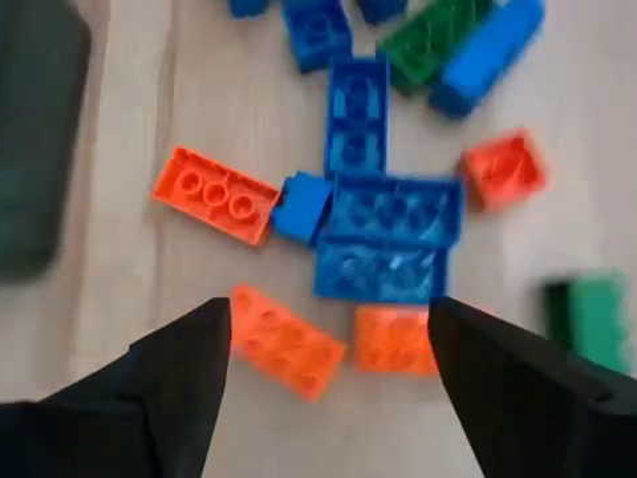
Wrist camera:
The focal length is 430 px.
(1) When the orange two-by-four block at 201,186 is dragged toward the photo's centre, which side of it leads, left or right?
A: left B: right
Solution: B
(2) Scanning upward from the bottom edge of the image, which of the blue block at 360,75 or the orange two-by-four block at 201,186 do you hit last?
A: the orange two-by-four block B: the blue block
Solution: B
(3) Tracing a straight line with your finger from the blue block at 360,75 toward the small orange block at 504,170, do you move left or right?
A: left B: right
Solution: B
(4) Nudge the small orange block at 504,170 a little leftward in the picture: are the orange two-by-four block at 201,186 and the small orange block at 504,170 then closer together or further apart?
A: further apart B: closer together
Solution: B
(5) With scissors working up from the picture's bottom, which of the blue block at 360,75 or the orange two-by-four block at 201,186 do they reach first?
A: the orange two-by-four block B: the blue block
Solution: A
